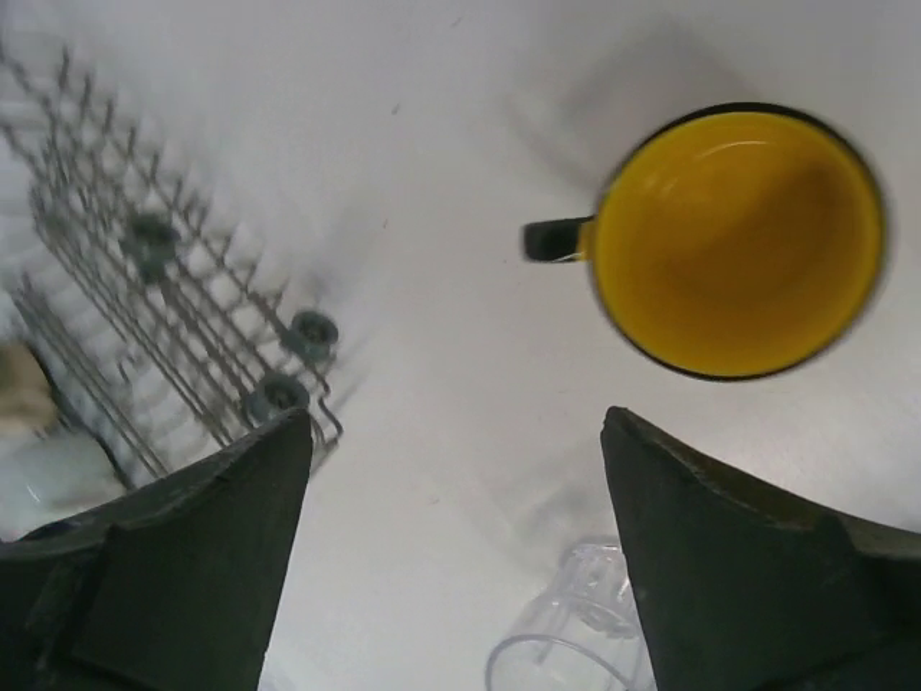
Can you tell me whether moving the gripper 70 millimetres forward would bring its fingertips beyond the yellow mug?
[a] Yes [b] No
b
Which side of the image would the dish rack at 170,341 move toward on its way to the yellow mug, the left or the right?
[a] left [b] right
b
To end up at the yellow mug, does the dish rack at 170,341 have to move farther from the camera or closer to it?
[a] farther [b] closer
b
